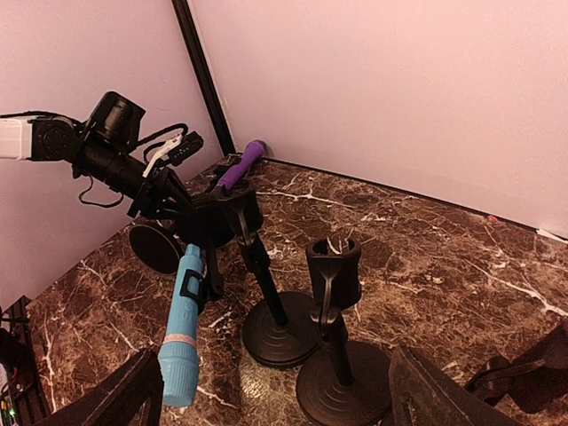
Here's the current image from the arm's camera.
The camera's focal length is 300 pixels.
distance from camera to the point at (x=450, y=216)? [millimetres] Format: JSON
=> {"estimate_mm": 462}
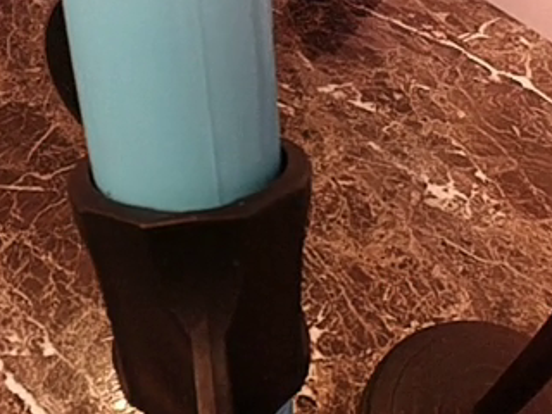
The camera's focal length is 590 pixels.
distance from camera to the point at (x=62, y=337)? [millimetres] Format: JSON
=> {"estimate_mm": 269}
